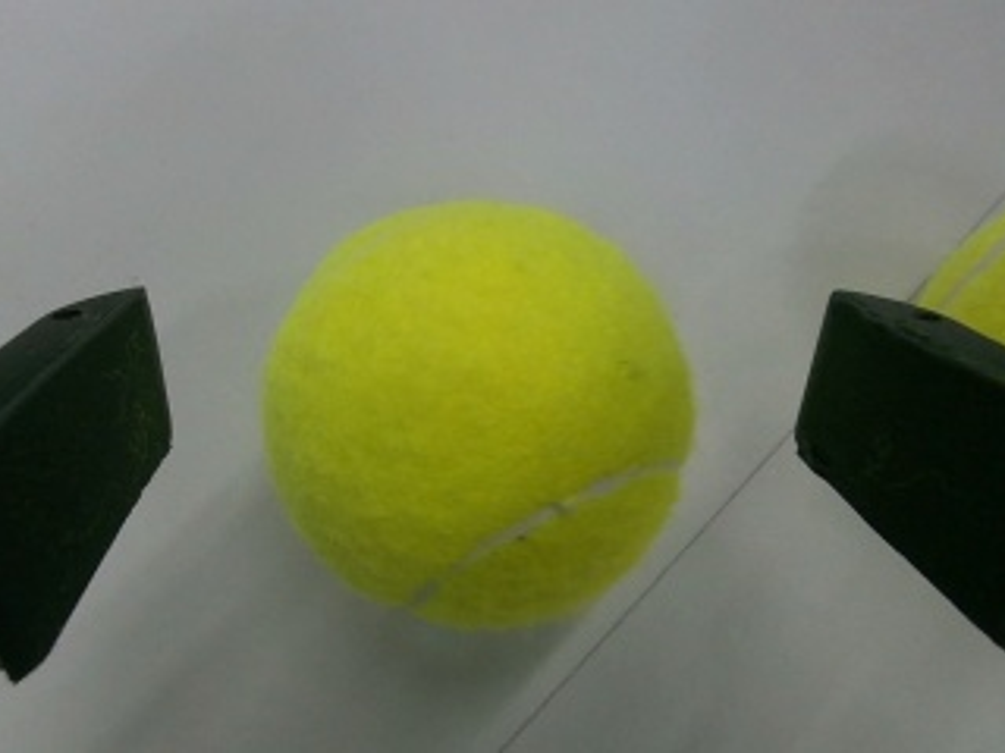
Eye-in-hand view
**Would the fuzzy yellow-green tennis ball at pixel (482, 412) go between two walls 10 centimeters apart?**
yes

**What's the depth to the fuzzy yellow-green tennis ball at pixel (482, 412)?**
Around 3.1 inches.

